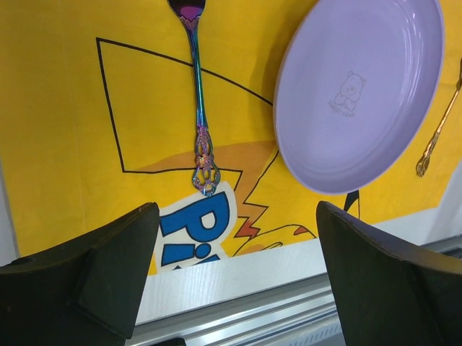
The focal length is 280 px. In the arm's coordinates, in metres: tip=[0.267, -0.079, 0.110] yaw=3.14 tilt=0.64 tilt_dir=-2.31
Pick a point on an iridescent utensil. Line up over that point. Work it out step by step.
Iridescent utensil: pixel (188, 10)
Spot straight below the gripper: (185, 156)
Offset right in the picture ≈ 0.009 m
Offset up in the picture ≈ 0.102 m
Picture right, in the arm's axes = (cos(yaw), sin(yaw)) = (cos(3.14), sin(3.14)) = (-1.000, 0.002)
Picture up, in the arm's axes = (-sin(yaw), cos(yaw)) = (-0.002, -1.000)
Move = offset right · picture right + offset up · picture up = 0.009 · (-1.000, 0.002) + 0.102 · (-0.002, -1.000) = (-0.009, -0.102) m
New position = tip + move = (0.267, -0.079) + (-0.009, -0.102) = (0.258, -0.181) m
Length of the move = √((-0.009)² + (-0.102)²) = 0.102 m
Lined up before moving (within 0.02 m)? 0.102 ≥ 0.02, so no
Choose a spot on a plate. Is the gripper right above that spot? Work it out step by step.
Plate: pixel (359, 72)
Spot straight below the gripper: (185, 156)
Offset right in the picture ≈ 0.174 m
Offset up in the picture ≈ 0.057 m
Picture right, in the arm's axes = (cos(yaw), sin(yaw)) = (cos(3.14), sin(3.14)) = (-1.000, 0.002)
Picture up, in the arm's axes = (-sin(yaw), cos(yaw)) = (-0.002, -1.000)
Move = offset right · picture right + offset up · picture up = 0.174 · (-1.000, 0.002) + 0.057 · (-0.002, -1.000) = (-0.174, -0.057) m
New position = tip + move = (0.267, -0.079) + (-0.174, -0.057) = (0.093, -0.136) m
Length of the move = √((-0.174)² + (-0.057)²) = 0.183 m
Lined up (within 0.02 m)? 0.183 ≥ 0.02, so no
